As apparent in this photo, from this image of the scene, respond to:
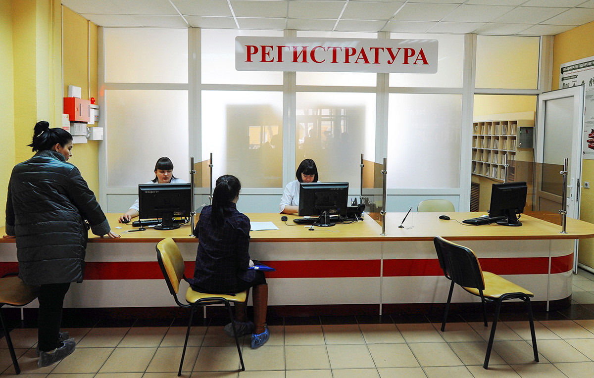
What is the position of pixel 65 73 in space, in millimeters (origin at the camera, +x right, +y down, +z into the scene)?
(-2605, -1298, 5008)

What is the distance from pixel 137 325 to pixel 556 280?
352 centimetres

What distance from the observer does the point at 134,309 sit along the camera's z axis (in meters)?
3.59

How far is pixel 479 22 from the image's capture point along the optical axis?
5402 mm

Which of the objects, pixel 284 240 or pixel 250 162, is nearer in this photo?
pixel 284 240

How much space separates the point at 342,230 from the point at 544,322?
1.80 meters

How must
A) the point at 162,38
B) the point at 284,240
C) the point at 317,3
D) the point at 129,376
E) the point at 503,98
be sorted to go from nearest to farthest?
the point at 129,376
the point at 284,240
the point at 317,3
the point at 162,38
the point at 503,98

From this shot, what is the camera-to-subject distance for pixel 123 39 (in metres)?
5.80

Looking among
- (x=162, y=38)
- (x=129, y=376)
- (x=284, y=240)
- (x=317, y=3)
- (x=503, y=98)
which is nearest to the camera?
(x=129, y=376)

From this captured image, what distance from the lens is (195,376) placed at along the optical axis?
2.82m

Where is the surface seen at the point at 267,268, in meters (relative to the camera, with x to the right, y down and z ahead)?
(-0.21, 0.57, 3.15)

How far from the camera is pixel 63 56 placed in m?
5.03

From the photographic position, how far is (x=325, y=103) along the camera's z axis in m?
6.00

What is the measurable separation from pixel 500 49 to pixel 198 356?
17.9ft

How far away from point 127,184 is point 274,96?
231 cm

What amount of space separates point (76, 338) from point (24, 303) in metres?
0.57

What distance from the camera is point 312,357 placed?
307cm

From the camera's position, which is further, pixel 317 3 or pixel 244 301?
pixel 317 3

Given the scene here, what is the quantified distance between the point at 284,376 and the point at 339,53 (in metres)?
3.75

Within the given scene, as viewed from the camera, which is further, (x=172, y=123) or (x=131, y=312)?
(x=172, y=123)

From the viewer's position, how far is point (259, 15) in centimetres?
518

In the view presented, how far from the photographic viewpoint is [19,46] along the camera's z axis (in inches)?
159

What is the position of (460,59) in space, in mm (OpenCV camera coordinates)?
(2212, -1757, 6027)
